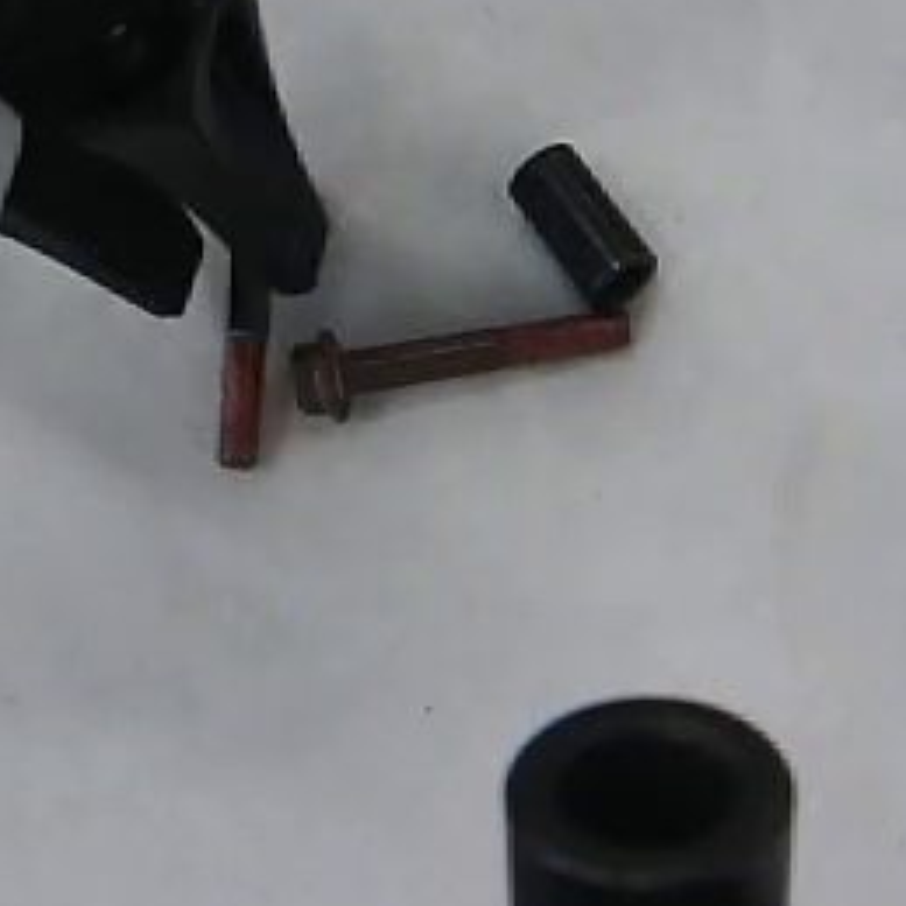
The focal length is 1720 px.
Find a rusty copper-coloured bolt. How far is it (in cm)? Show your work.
Pixel: (334, 376)
Edges: (296, 380), (582, 359)
Span in pixels = √((582 - 296)² + (380 - 359)²) = 287 px
Actual span ≈ 6.3 cm
Distance from the camera = focal length × actual span / span in pixels = 1720 × 6.3 / 287 = 37.8 cm
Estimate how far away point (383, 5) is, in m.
0.411
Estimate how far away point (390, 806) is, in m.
0.365
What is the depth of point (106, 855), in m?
0.371
